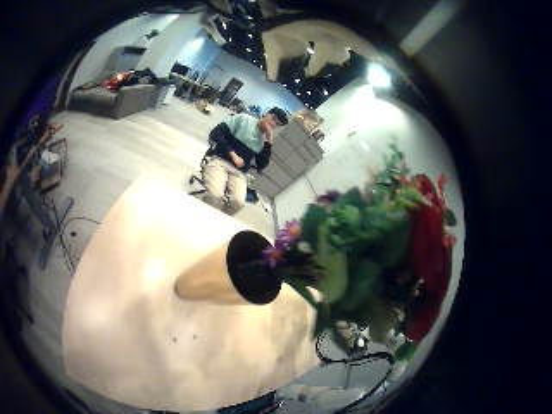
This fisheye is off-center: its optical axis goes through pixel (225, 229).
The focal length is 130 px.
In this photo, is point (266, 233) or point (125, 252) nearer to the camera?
point (125, 252)

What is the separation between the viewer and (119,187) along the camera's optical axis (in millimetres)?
994

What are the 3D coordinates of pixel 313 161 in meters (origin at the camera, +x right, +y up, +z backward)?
(1.439, 1.155, -1.763)

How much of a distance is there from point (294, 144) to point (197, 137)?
1.824 m

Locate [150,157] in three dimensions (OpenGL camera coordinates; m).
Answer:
(-0.977, 0.917, -1.359)

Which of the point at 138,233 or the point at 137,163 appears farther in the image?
the point at 137,163

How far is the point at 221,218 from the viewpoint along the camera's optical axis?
55.2 cm

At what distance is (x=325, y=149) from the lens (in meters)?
1.646

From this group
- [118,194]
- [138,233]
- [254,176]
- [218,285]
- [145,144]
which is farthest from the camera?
[254,176]

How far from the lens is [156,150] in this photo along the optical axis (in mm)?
1452

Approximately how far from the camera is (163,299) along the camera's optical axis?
291 millimetres

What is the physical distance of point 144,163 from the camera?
126.8 cm

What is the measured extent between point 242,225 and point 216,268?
46.9 centimetres

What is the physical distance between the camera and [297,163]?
72.89 inches

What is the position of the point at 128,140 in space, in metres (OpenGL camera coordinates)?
(-1.348, 1.215, -1.239)

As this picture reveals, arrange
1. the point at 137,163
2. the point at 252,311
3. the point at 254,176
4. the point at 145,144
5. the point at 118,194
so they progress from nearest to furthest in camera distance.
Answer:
the point at 252,311, the point at 118,194, the point at 137,163, the point at 145,144, the point at 254,176

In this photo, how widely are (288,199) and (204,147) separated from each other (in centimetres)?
182.5

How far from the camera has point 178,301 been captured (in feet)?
1.021

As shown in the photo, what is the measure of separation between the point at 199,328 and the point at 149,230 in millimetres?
320

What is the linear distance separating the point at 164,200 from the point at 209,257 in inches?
13.40

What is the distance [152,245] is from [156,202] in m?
0.156

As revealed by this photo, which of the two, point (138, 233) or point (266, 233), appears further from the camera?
point (266, 233)

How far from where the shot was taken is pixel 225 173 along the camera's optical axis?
1.027 meters
